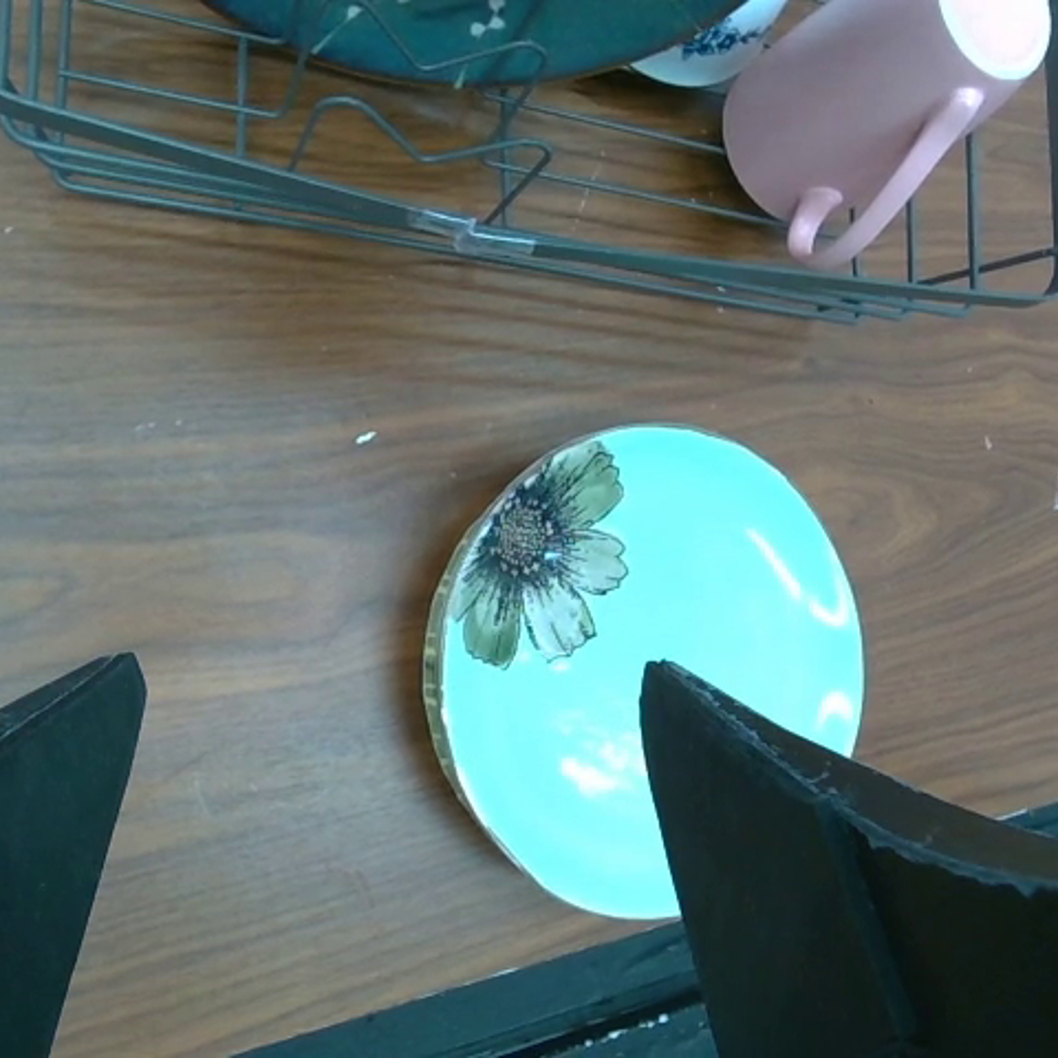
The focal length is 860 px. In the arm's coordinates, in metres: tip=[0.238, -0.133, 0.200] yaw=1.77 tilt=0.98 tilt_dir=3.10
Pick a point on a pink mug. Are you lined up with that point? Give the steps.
Pink mug: pixel (845, 115)
Where the gripper would land if lowered vertically: (242, 644)
Error right in the picture ≈ 0.223 m
Error up in the picture ≈ 0.212 m
Picture right, in the arm's axes = (cos(yaw), sin(yaw)) = (cos(1.77), sin(1.77)) = (-0.198, 0.980)
Picture up, in the arm's axes = (-sin(yaw), cos(yaw)) = (-0.980, -0.198)
Move = error right · picture right + error up · picture up = 0.223 · (-0.198, 0.980) + 0.212 · (-0.980, -0.198) = (-0.252, 0.177) m
Target = tip + move = (0.238, -0.133) + (-0.252, 0.177) = (-0.014, 0.044) m
Length of the move = √((-0.252)² + 0.177²) = 0.308 m
Lined up (within 0.02 m)? 0.308 ≥ 0.02, so no
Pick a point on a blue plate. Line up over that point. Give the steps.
Blue plate: pixel (653, 541)
Where the gripper would land if lowered vertically: (242, 644)
Error right in the picture ≈ 0.169 m
Error up in the picture ≈ 0.043 m
Picture right, in the arm's axes = (cos(yaw), sin(yaw)) = (cos(1.77), sin(1.77)) = (-0.198, 0.980)
Picture up, in the arm's axes = (-sin(yaw), cos(yaw)) = (-0.980, -0.198)
Move = error right · picture right + error up · picture up = 0.169 · (-0.198, 0.980) + 0.043 · (-0.980, -0.198) = (-0.076, 0.157) m
Target = tip + move = (0.238, -0.133) + (-0.076, 0.157) = (0.162, 0.024) m
Length of the move = √((-0.076)² + 0.157²) = 0.174 m
Lined up before the move (within 0.02 m)? 0.174 ≥ 0.02, so no
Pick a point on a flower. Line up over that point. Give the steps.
Flower: pixel (541, 552)
Where the gripper would land if lowered vertically: (242, 644)
Error right in the picture ≈ 0.115 m
Error up in the picture ≈ 0.037 m
Picture right, in the arm's axes = (cos(yaw), sin(yaw)) = (cos(1.77), sin(1.77)) = (-0.198, 0.980)
Picture up, in the arm's axes = (-sin(yaw), cos(yaw)) = (-0.980, -0.198)
Move = error right · picture right + error up · picture up = 0.115 · (-0.198, 0.980) + 0.037 · (-0.980, -0.198) = (-0.059, 0.105) m
Target = tip + move = (0.238, -0.133) + (-0.059, 0.105) = (0.179, -0.028) m
Length of the move = √((-0.059)² + 0.105²) = 0.120 m
Lined up before the move (within 0.02 m)? 0.120 ≥ 0.02, so no
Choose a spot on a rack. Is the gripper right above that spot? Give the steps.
Rack: pixel (148, 104)
Where the gripper would land if lowered vertically: (242, 644)
Error right in the picture ≈ -0.041 m
Error up in the picture ≈ 0.206 m
Picture right, in the arm's axes = (cos(yaw), sin(yaw)) = (cos(1.77), sin(1.77)) = (-0.198, 0.980)
Picture up, in the arm's axes = (-sin(yaw), cos(yaw)) = (-0.980, -0.198)
Move = error right · picture right + error up · picture up = -0.041 · (-0.198, 0.980) + 0.206 · (-0.980, -0.198) = (-0.194, -0.081) m
Target = tip + move = (0.238, -0.133) + (-0.194, -0.081) = (0.044, -0.214) m
Length of the move = √((-0.194)² + (-0.081)²) = 0.210 m
Lined up (within 0.02 m)? 0.210 ≥ 0.02, so no
